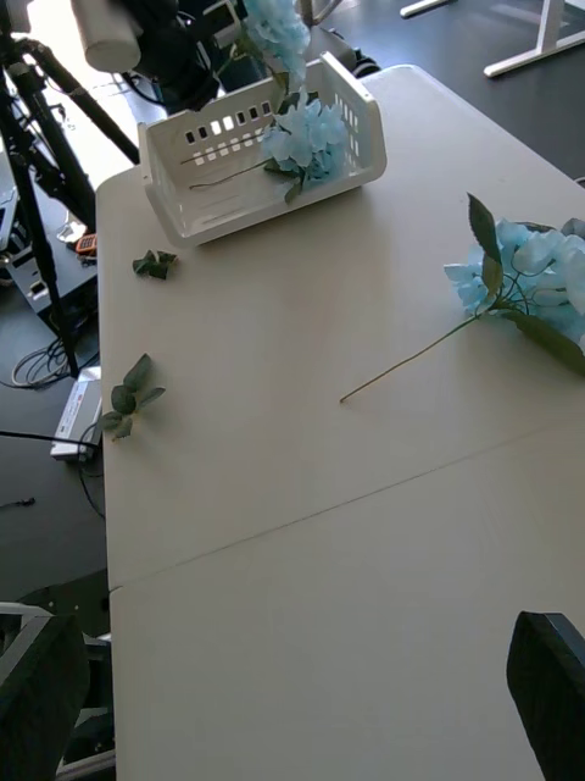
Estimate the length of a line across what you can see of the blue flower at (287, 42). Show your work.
Physical size: about 7.9 cm
Edge pixels: (254, 42), (308, 42)
Size in pixels = 308 - 254 = 54 px
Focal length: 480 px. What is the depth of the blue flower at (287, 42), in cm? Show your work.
Depth = focal length * physical size / size in pixels = 480 * 7.9 / 54 = 70.2 cm
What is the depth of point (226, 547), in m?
0.48
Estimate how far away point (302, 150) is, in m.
0.71
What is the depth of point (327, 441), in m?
0.53
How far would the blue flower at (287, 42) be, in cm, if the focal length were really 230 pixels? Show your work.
Depth = focal length * physical size / size in pixels = 230 * 7.9 / 54 = 33.6 cm
